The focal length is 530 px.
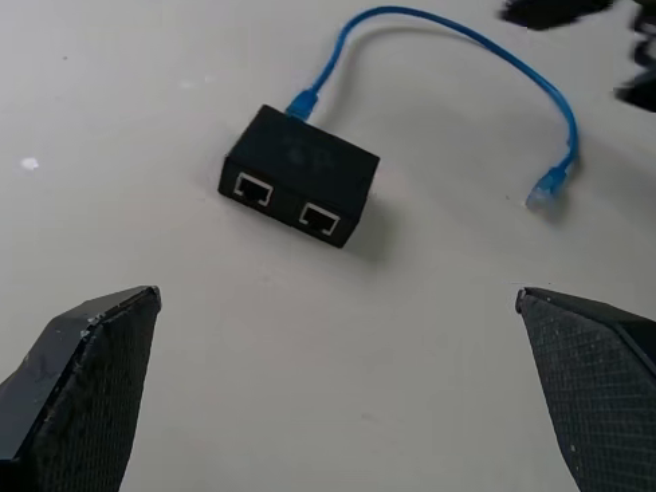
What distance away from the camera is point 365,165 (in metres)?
0.222

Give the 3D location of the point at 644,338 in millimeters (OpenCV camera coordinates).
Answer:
(43, 13, 74)

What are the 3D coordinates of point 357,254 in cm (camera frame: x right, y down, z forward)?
(1.1, 0.3, 20.8)

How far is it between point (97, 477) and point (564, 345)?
0.243ft

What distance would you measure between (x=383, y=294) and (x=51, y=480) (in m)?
0.152

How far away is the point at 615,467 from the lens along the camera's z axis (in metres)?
0.073

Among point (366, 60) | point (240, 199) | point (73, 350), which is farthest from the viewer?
point (366, 60)

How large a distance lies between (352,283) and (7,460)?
15.2 centimetres

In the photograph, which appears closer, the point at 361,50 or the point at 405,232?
the point at 405,232

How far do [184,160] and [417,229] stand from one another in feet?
0.332

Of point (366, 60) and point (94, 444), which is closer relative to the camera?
point (94, 444)

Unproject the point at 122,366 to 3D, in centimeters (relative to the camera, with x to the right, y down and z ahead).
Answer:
(-3.1, 1.9, 7.8)

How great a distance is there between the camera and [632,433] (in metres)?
0.070

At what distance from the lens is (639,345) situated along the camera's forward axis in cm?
7.2

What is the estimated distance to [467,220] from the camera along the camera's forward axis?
0.802 feet

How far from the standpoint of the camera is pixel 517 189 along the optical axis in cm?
27.3

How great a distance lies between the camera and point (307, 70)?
0.273 m

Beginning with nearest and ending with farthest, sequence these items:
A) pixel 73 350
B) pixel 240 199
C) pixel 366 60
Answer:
pixel 73 350
pixel 240 199
pixel 366 60

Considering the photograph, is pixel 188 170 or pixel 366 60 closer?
pixel 188 170

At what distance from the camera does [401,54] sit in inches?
12.53

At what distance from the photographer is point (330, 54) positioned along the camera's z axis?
29.1 cm

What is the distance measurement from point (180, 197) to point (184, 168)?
0.052ft
